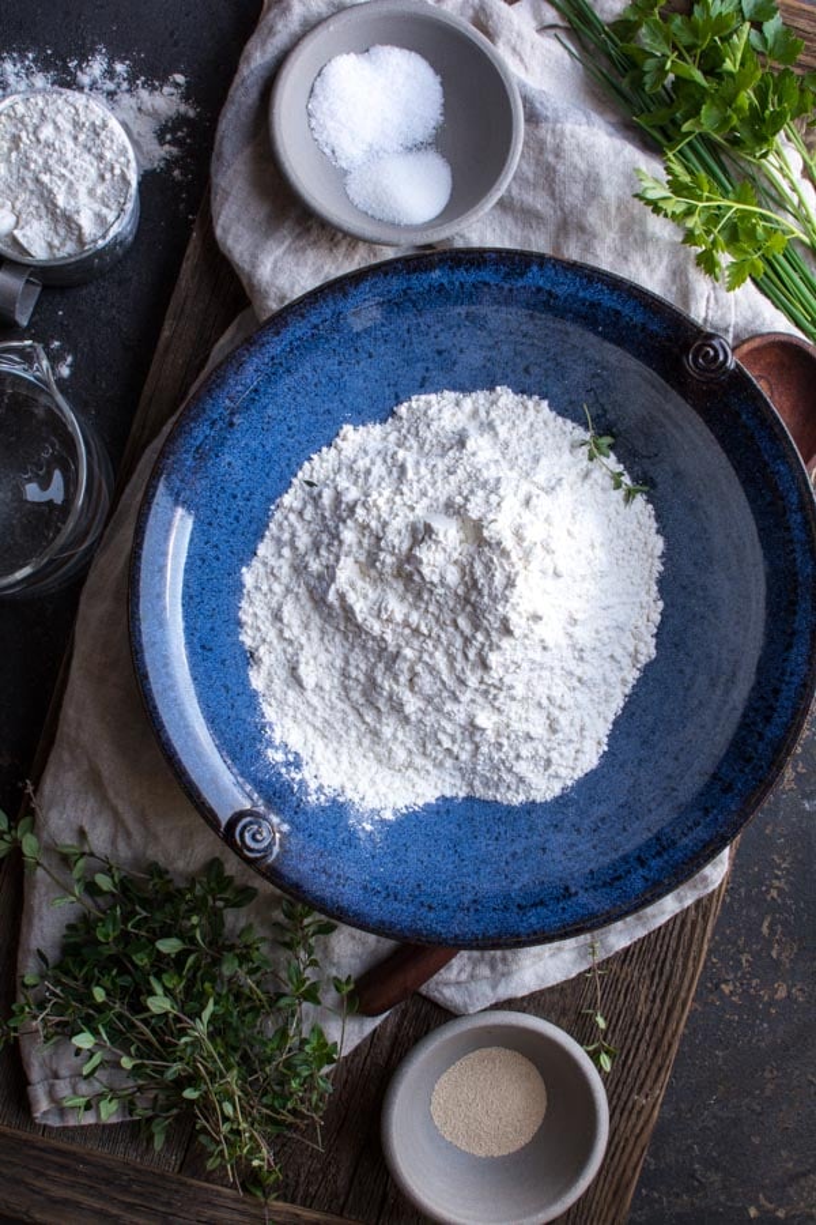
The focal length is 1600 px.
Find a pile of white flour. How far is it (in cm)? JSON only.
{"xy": [449, 605], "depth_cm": 60.6}
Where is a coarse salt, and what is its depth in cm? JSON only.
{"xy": [384, 132], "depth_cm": 67.8}
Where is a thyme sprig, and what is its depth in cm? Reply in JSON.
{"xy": [599, 1018], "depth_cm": 67.7}
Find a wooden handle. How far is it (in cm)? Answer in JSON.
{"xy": [399, 976], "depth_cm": 64.9}
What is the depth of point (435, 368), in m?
0.65
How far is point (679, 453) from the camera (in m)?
0.64
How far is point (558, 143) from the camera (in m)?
0.66
